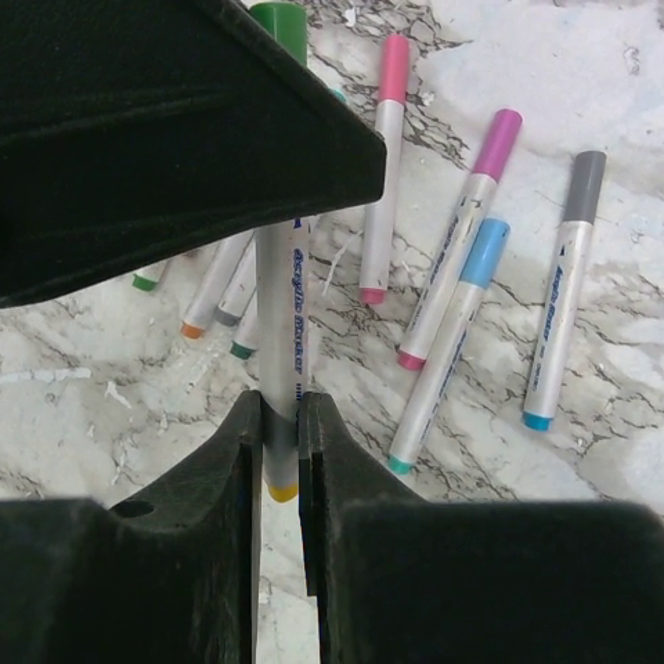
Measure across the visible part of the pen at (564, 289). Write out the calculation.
True span: about 12.2 cm
Edge pixels: (536, 430), (592, 152)
Span in pixels = sqrt((592 - 536)^2 + (430 - 152)^2) = 284 px
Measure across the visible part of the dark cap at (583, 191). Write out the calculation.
True span: about 2.9 cm
Edge pixels: (578, 219), (591, 151)
Span in pixels = sqrt((591 - 578)^2 + (219 - 151)^2) = 69 px
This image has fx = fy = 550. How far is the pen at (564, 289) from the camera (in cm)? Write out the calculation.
Depth = focal length * true span / span in pixels = 550 * 12.2 / 284 = 23.6 cm
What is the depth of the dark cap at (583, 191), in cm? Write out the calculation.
Depth = focal length * true span / span in pixels = 550 * 2.9 / 69 = 23.1 cm
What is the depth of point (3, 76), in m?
0.076
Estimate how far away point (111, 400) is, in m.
0.290
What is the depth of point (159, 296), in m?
0.283
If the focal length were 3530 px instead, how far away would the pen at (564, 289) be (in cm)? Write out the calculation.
Depth = focal length * true span / span in pixels = 3530 * 12.2 / 284 = 151.6 cm
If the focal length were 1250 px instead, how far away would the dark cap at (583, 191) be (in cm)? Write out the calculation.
Depth = focal length * true span / span in pixels = 1250 * 2.9 / 69 = 52.5 cm
